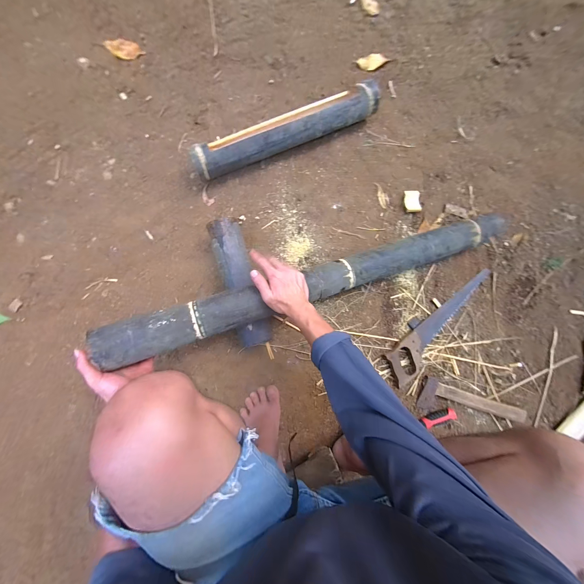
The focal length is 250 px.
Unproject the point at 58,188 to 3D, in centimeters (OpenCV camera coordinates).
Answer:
(-58.8, -25.9, 61.7)

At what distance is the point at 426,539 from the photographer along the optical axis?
8.22 inches

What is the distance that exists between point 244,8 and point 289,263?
0.707 metres

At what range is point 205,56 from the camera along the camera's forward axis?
66.7 cm

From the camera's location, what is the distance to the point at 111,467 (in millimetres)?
219

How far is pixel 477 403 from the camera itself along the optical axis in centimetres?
67.3

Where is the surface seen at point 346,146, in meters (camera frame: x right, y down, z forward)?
(0.153, -0.412, 0.694)

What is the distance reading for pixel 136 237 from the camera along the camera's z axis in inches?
25.25

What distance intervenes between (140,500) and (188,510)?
0.051 meters

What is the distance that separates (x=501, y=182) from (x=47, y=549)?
159.9 centimetres

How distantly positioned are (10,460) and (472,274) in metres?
1.327

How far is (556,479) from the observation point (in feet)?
0.949

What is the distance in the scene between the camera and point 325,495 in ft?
1.540

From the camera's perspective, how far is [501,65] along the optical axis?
2.444 feet

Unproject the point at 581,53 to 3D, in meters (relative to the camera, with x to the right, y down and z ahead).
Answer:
(0.911, -0.750, 0.771)

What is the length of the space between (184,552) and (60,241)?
0.719 m

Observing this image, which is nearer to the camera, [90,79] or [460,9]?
[90,79]

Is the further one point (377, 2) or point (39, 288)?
point (377, 2)

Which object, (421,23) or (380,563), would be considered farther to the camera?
(421,23)

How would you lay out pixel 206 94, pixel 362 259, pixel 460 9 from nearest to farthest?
pixel 362 259 < pixel 206 94 < pixel 460 9

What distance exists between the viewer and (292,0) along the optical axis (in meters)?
0.687

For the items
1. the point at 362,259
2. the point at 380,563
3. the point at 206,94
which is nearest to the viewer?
the point at 380,563

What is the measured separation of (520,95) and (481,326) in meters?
0.713
